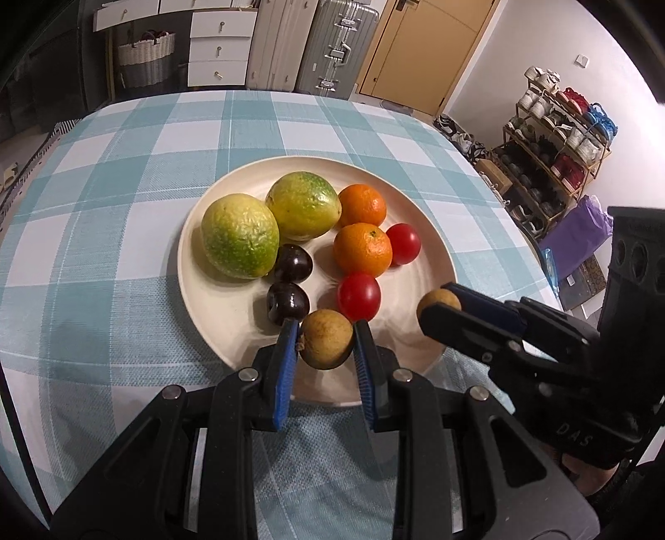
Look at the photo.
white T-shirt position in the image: Not in the image
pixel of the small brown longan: (326, 344)
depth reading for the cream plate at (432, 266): 20.0 cm
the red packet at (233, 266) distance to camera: Not visible
